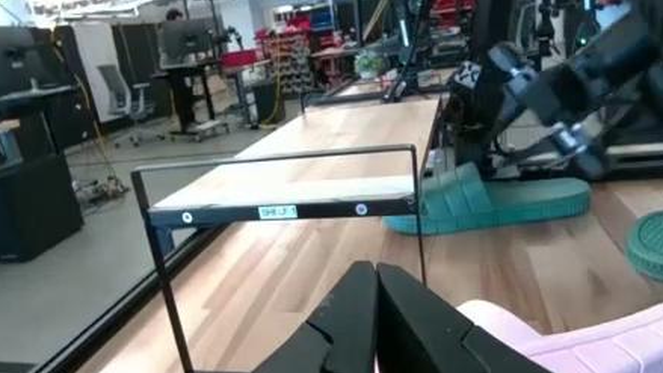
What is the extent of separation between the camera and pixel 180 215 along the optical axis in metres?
0.37

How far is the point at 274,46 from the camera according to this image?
4.50 m

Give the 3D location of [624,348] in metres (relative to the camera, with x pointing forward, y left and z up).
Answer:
(0.208, -0.128, -0.071)

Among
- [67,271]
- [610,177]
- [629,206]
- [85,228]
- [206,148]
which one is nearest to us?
[629,206]

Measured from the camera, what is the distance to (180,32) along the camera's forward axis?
14.694 feet

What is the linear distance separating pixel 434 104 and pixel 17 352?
7.235 ft

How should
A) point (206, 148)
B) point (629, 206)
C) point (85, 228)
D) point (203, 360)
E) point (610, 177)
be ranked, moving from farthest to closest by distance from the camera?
point (206, 148), point (85, 228), point (610, 177), point (629, 206), point (203, 360)

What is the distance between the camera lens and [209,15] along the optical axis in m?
4.53

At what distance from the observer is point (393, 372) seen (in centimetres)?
8.5

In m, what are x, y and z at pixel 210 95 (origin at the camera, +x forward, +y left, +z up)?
(4.616, 1.131, 0.845)

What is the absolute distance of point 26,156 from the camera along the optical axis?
3.63 m

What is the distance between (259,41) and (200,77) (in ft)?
2.18

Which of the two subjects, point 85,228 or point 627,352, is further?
point 85,228

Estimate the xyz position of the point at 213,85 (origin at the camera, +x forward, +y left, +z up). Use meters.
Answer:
(4.747, 1.133, 0.970)

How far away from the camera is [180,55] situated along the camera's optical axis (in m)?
4.51

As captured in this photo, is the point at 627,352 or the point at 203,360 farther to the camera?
the point at 203,360

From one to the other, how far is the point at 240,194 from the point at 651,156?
0.62m

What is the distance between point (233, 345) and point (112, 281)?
245.4 cm

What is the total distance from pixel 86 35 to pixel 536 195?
14.740 ft

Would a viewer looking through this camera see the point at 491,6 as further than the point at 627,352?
Yes

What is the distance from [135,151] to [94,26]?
44.26 inches

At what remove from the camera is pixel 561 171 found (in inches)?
27.66

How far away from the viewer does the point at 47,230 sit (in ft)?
10.52
